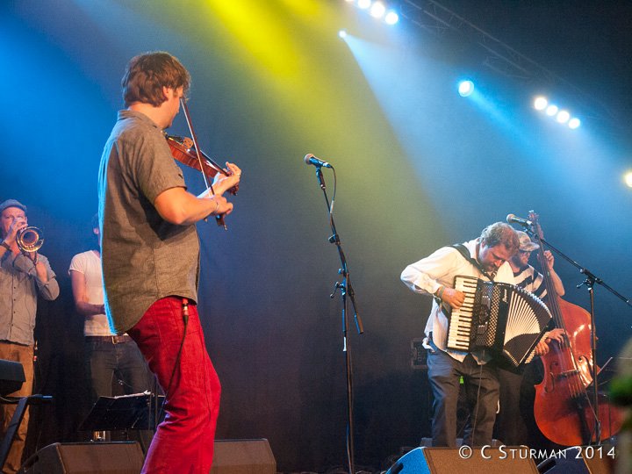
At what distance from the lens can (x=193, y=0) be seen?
19.7 ft

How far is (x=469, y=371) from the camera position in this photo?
5035 mm

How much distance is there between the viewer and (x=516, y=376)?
5.59m

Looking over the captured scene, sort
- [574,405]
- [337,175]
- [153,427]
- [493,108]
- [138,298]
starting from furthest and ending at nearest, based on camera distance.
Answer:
[493,108], [337,175], [574,405], [153,427], [138,298]

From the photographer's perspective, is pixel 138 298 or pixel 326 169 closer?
pixel 138 298

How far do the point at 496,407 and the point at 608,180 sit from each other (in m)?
4.89

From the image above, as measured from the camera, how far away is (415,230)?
23.7ft

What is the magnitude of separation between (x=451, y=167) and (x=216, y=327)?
3.66 m

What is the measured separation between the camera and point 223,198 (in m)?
2.66

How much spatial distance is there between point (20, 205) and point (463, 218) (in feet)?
16.4

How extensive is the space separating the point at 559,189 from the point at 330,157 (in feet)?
11.6

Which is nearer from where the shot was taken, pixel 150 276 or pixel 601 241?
pixel 150 276

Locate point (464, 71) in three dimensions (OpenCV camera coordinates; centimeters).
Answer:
(183, -204, 762)

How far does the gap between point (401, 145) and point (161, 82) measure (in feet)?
16.1

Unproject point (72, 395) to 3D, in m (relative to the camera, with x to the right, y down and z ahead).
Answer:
(-2.01, 1.31, 5.11)

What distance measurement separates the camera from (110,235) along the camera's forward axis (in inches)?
99.0

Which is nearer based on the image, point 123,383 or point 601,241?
point 123,383

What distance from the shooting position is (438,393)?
4922 millimetres

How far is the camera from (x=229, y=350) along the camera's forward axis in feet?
19.0

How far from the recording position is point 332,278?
21.1ft

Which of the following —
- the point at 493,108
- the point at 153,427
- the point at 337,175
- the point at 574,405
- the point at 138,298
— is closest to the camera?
the point at 138,298

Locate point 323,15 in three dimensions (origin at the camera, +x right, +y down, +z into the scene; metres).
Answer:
(0.08, -2.44, 6.80)

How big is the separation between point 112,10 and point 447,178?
13.8 ft
